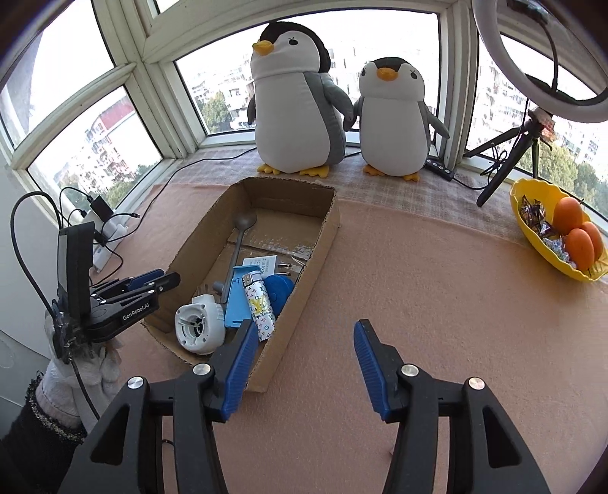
What's the as-the-crow-flies distance from the spot at pixel (241, 132) to the white round gadget at (200, 329)? Tell me briefly.
=> Somewhere around 55.1 cm.
What's the as-the-crow-flies distance from the cardboard box at (323, 243) to the spot at pixel (395, 334)? Tell me briefly.
=> Somewhere around 13.2 cm.
What's the as-the-crow-flies distance from the spot at pixel (342, 355) to the spot at pixel (292, 237)? Tell me briefly.
=> Somewhere around 17.5 cm.
What's the as-the-crow-flies distance from the spot at pixel (287, 187) to the spot at pixel (440, 111)? Tell me briefly.
=> Somewhere around 32.6 cm.
